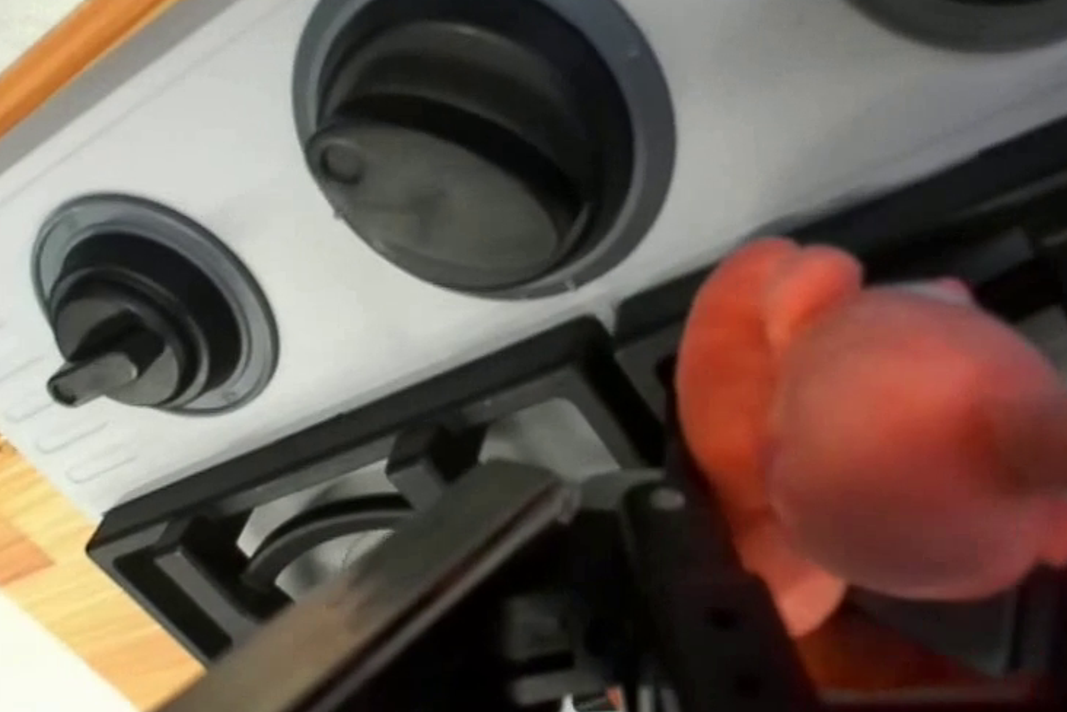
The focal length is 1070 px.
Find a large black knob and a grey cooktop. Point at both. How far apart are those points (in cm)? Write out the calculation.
Large black knob: pixel (455, 165), depth ≈ 14.4 cm
Grey cooktop: pixel (733, 107), depth ≈ 15.0 cm
Difference across the image ≈ 3.9 cm
Depth difference = 15.0 − 14.4 = 0.6 cm
Straight-line distance = √(difference across the image² + depth difference²) = √(3.9² + 0.6²) = 3.9 cm
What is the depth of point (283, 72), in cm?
16.4
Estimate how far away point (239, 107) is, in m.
0.170
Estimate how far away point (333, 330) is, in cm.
19.3
